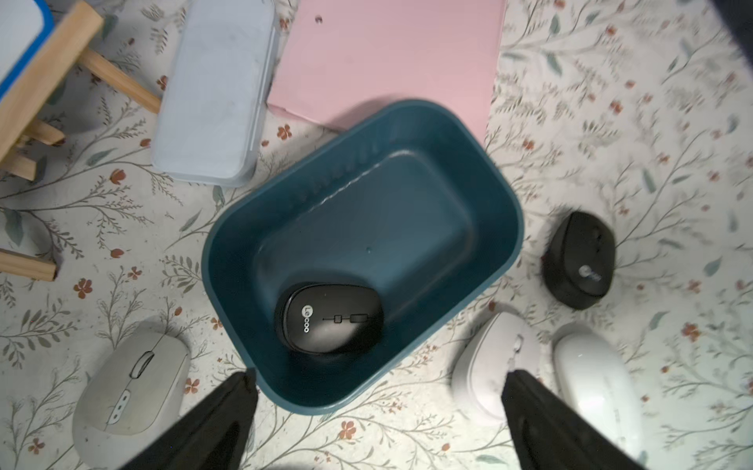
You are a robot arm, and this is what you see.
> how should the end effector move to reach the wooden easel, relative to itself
About 231 mm to the left, 115 mm up and 173 mm forward.
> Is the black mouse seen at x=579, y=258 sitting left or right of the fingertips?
right
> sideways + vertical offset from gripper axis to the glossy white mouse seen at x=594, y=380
To center the glossy white mouse seen at x=594, y=380 on the tool axis, the gripper moves 194 mm to the right and 125 mm down.
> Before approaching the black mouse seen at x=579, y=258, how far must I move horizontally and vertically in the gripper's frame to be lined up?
To line the gripper up with the black mouse seen at x=579, y=258 in its own frame, it should move 194 mm to the right and 44 mm down.
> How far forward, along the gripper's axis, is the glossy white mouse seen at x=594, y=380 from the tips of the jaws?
About 91 mm along the axis.
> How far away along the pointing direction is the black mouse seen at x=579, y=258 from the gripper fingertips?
Close to 153 mm.
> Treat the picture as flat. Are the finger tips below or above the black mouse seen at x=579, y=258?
The finger tips appear below the black mouse seen at x=579, y=258 in the picture.
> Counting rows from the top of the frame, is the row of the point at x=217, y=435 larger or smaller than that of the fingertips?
The row number is larger for the point at x=217, y=435.
